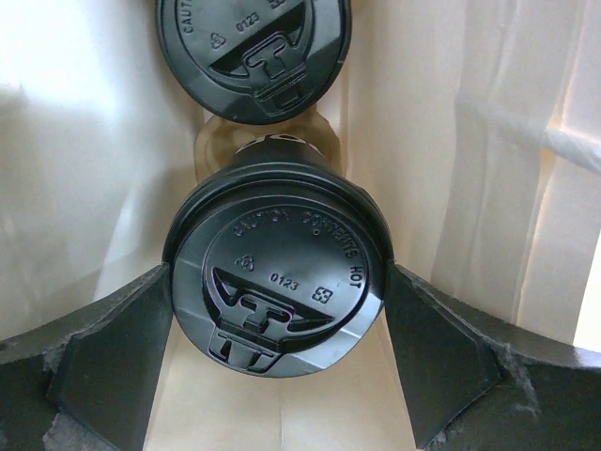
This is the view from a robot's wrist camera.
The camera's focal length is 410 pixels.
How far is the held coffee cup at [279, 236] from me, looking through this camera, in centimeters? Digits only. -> 13.8
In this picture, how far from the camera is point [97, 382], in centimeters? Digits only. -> 8.4
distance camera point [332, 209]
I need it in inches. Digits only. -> 5.3
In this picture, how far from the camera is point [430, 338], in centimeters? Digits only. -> 10.3
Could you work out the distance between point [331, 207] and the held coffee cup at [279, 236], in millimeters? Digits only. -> 20
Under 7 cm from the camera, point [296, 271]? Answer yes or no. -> No
